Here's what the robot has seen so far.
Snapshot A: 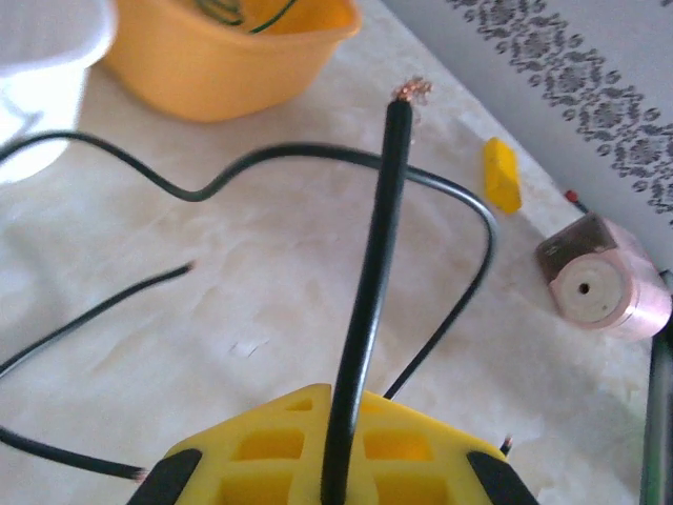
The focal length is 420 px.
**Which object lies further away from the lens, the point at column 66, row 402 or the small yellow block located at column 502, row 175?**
I think the small yellow block located at column 502, row 175.

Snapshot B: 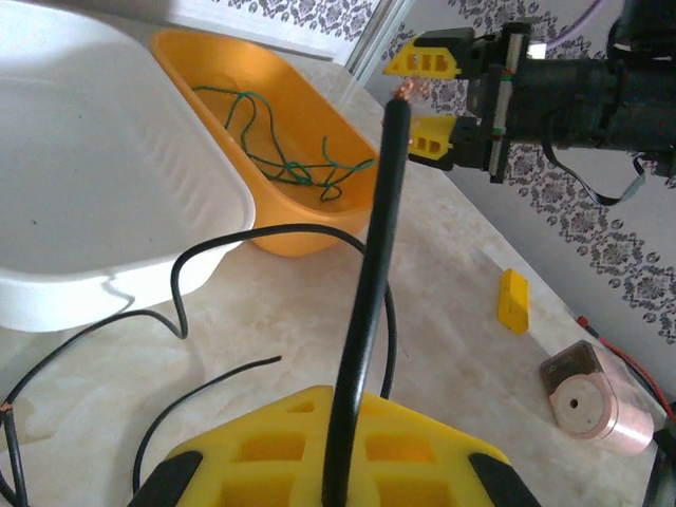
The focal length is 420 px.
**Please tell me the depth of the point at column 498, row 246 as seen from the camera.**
About 56.7 centimetres from the camera.

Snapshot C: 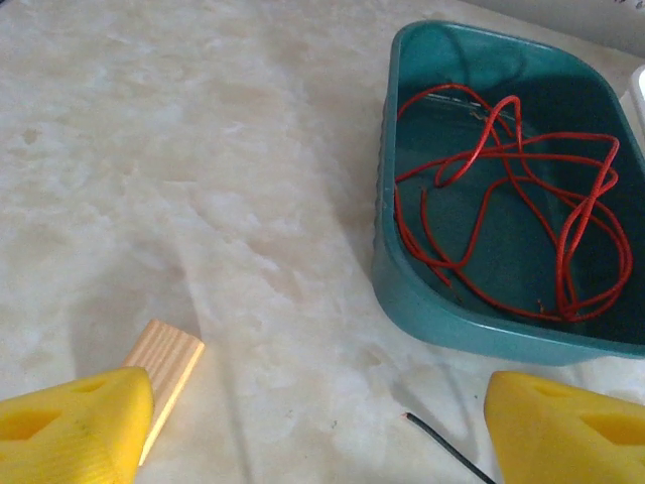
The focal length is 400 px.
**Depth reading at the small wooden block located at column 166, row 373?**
Around 18.8 centimetres.

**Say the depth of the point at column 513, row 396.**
8.3 centimetres or so.

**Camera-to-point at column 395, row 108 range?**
About 23.3 centimetres.

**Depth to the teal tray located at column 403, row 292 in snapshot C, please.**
18.8 centimetres or so.

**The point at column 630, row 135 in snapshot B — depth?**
Estimated at 25.7 centimetres.

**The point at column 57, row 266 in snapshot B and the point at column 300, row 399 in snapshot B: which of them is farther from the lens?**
I think the point at column 57, row 266 in snapshot B.

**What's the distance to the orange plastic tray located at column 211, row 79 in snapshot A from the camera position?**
The orange plastic tray located at column 211, row 79 in snapshot A sits about 19.8 centimetres away.

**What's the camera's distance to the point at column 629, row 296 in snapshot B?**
I'd say 56.3 centimetres.

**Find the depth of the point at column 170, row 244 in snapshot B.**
The camera is 29.5 centimetres from the point at column 170, row 244 in snapshot B.

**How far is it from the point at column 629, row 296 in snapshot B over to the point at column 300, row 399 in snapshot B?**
Just about 63.5 centimetres.

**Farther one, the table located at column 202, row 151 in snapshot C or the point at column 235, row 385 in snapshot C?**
That's the table located at column 202, row 151 in snapshot C.

